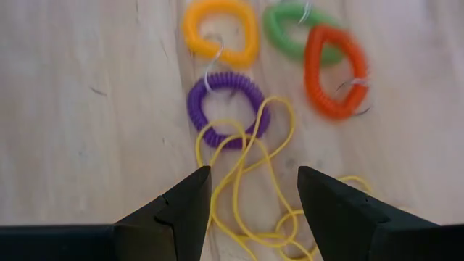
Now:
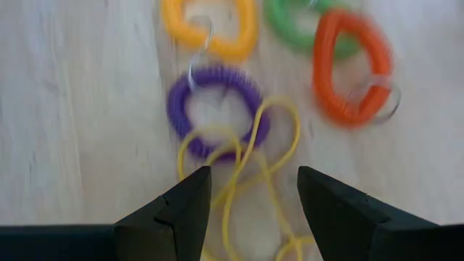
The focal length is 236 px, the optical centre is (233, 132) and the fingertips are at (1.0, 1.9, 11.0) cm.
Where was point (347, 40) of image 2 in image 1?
[332, 50]
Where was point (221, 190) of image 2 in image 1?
[230, 171]
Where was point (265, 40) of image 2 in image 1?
[266, 51]
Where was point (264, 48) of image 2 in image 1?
[265, 58]
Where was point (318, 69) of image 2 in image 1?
[308, 73]
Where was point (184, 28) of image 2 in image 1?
[200, 43]
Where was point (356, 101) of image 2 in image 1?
[340, 99]
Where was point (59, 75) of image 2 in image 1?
[102, 81]
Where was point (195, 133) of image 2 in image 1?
[209, 125]
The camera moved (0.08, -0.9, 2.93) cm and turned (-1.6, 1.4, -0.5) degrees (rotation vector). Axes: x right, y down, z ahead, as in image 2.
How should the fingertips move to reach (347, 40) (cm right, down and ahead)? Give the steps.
In image 1: (332, 50)
Lens distortion: small
Corrected for the turn = (332, 50) rotated by (1.6, -1.4, 0.5) degrees = (327, 44)
Disparity in x = 327 - 347 = -20 px
Pixels from centre = 327 - 233 = 94 px
Depth = (focal length * move right - pixels from centre * move ahead) / disparity = (236 * 0.08 - 94 * 2.93) / (-20) = (18.88 - 275.42) / (-20) = -256.54 / (-20) = 12.8 cm
Right of the camera = (x - centre x) * depth / focal length = (347 - 233) * 12.8 / 236 = 6.2 cm
Down from the camera = (y - centre y) * depth / focal length = (40 - 132) * 12.8 / 236 = -5.0 cm
From the fingertips = (right, down, depth) - fingertips = (6.2, -5.0, 12.8) - (1.0, 1.9, 11.0) = (5.2, -6.9, 1.8) cm
Would closing now pinch that exact spot? no
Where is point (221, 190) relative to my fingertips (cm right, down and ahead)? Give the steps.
In image 1: (230, 171)
Lens distortion: small
Corrected for the turn = (230, 171) rotated by (1.6, -1.4, 0.5) degrees = (224, 164)
Disparity in y = 164 - 190 = -26 px
Pixels from centre = 164 - 132 = 32 px
Depth = (focal length * move down - pixels from centre * move ahead) / disparity = (236 * (-0.9) - 32 * 2.93) / (-26) = (-212.4 - 93.76) / (-26) = -306.16 / (-26) = 11.8 cm
Right of the camera = (x - centre x) * depth / focal length = (221 - 233) * 11.8 / 236 = -0.6 cm
Down from the camera = (y - centre y) * depth / focal length = (190 - 132) * 11.8 / 236 = 2.9 cm
From the fingertips = (right, down, depth) - fingertips = (-0.6, 2.9, 11.8) - (1.0, 1.9, 11.0) = (-1.6, 1.0, 0.8) cm
Would closing now pinch that exact spot? maybe
